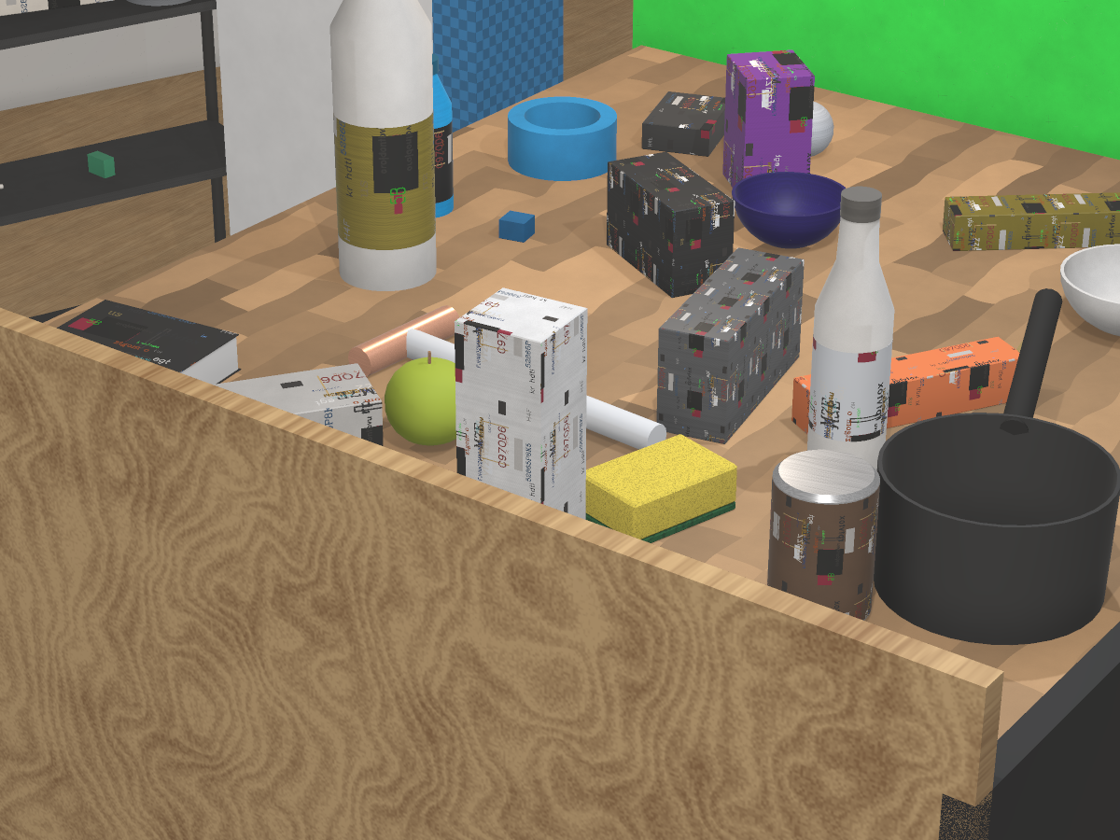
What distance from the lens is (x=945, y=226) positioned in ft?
7.923

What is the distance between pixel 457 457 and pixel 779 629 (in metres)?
0.428

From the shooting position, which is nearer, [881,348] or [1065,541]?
[1065,541]

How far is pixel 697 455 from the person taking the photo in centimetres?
195.0

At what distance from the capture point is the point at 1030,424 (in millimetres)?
1883

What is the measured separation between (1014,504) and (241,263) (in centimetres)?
79.7

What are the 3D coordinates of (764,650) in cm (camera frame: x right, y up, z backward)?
(11.5, -12.9, -144.5)

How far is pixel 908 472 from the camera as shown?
1.885m

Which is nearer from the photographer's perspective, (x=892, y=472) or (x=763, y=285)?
(x=892, y=472)

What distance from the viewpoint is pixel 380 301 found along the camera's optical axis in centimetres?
228.8

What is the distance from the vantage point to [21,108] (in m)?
5.308

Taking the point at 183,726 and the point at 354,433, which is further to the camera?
the point at 354,433

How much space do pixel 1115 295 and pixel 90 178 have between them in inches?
70.24

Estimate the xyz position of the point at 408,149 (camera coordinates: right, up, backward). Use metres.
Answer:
(-0.132, 0.236, -2.251)

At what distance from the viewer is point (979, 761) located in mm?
1382

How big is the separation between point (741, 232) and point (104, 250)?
2451 mm

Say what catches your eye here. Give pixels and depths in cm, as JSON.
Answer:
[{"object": "bowl", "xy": [788, 207], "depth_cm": 244.3}]

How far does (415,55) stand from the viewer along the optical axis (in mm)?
2219
